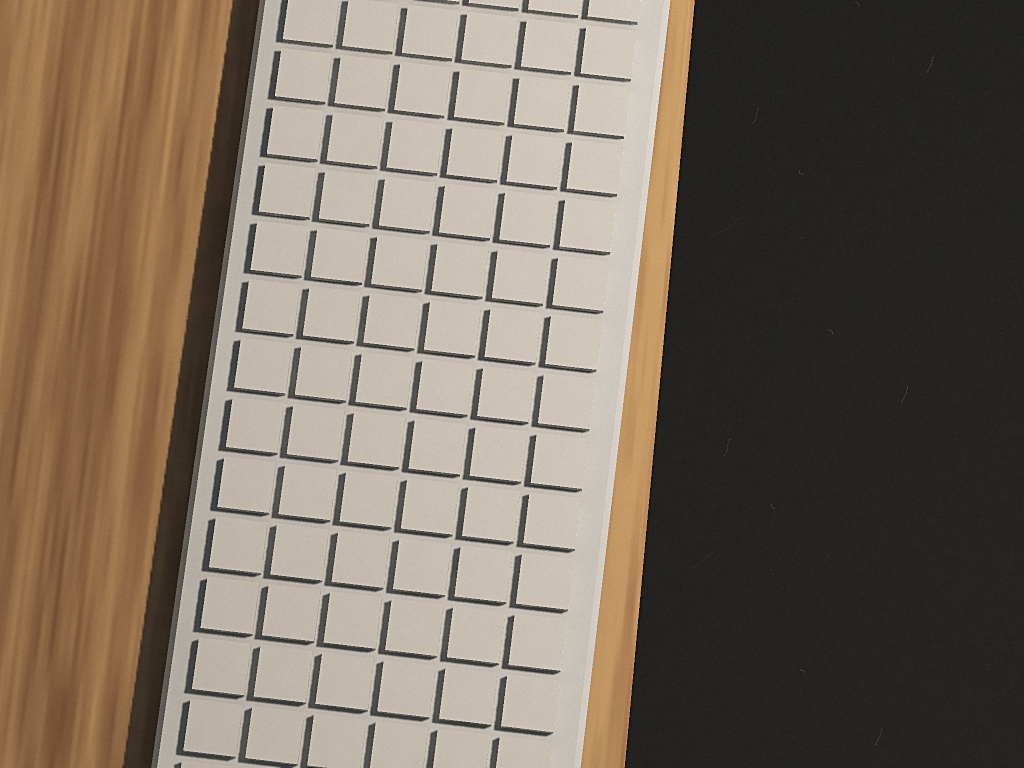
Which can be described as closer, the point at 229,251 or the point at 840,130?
the point at 229,251

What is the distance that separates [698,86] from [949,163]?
14.1 cm

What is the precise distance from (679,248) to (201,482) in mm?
908

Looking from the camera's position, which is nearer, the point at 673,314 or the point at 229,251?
the point at 229,251

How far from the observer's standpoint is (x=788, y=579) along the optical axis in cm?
205.2

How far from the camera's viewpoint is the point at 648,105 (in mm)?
1235

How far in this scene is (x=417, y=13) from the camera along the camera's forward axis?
1.239 m

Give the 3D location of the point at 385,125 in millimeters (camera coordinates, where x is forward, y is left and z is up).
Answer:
(1234, 40, 82)

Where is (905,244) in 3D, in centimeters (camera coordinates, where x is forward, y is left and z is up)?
(209.2, -21.1, 7.5)

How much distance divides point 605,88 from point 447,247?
72 mm

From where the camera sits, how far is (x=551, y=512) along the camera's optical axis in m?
1.203

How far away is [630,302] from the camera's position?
4.009 feet

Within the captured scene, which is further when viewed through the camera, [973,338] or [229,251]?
[973,338]

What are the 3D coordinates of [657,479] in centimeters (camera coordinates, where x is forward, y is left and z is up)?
(206.4, -7.7, -5.0)

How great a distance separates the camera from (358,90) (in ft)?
4.047

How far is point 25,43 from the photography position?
1255mm

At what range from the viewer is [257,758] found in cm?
118.7

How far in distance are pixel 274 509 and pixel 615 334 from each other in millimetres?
119

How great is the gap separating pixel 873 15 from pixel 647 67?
35.48 inches

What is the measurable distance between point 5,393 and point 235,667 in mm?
118

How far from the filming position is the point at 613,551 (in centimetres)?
121.8
